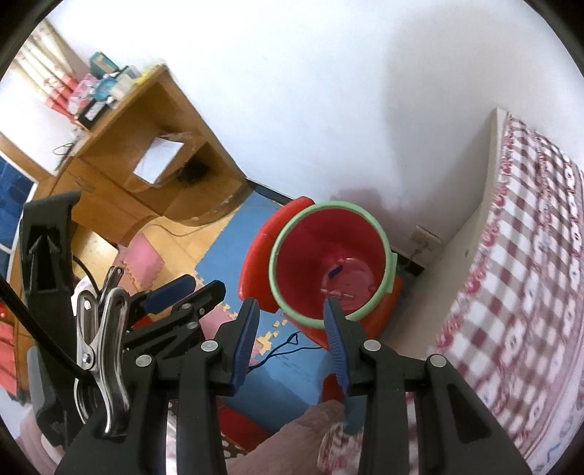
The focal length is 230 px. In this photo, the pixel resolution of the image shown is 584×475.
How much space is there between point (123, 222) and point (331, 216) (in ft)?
4.640

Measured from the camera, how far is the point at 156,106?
2.248 ft

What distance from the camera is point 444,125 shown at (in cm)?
24.1

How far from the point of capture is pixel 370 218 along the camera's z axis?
15.78 inches

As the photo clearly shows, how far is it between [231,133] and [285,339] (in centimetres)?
79.8

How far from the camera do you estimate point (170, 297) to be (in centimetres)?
17.0

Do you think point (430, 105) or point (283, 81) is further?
point (283, 81)

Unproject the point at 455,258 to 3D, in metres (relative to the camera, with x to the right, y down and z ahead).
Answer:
(0.284, 0.034, 0.314)

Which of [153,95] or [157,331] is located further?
[153,95]

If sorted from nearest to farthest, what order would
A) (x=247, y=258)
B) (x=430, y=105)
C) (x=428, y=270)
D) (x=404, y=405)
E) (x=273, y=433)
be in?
1. (x=404, y=405)
2. (x=430, y=105)
3. (x=247, y=258)
4. (x=428, y=270)
5. (x=273, y=433)

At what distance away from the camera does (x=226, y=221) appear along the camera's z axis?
114.1 cm

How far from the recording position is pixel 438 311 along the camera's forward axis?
10.98 inches

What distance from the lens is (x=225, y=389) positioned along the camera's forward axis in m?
0.062

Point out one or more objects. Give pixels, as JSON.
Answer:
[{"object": "checked cover", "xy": [511, 293]}, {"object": "dark thread", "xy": [292, 341]}]

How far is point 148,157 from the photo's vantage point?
0.855m

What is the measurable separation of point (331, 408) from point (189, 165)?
1.304 meters

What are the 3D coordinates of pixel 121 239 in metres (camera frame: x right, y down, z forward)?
(-1.234, 0.004, 1.287)

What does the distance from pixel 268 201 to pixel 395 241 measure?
659mm
